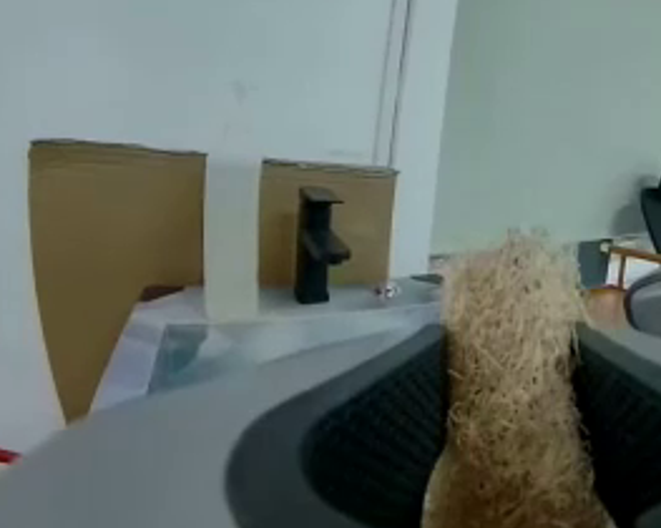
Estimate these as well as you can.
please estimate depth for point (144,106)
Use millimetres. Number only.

609

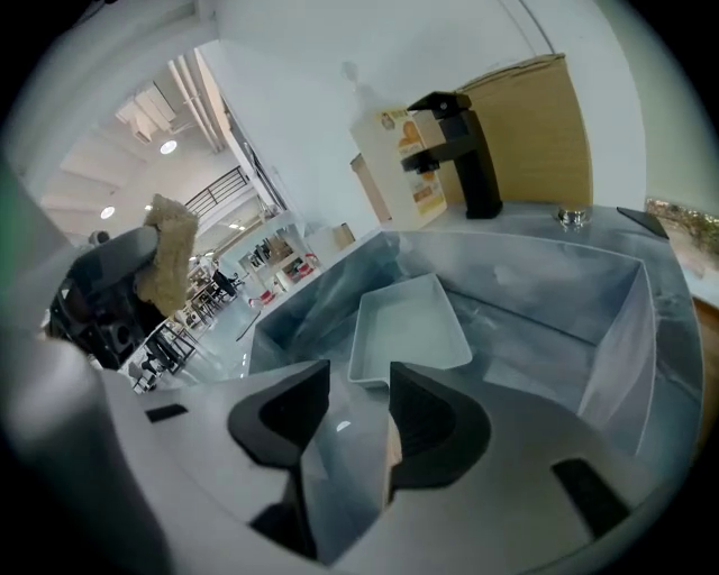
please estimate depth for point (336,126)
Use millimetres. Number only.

471

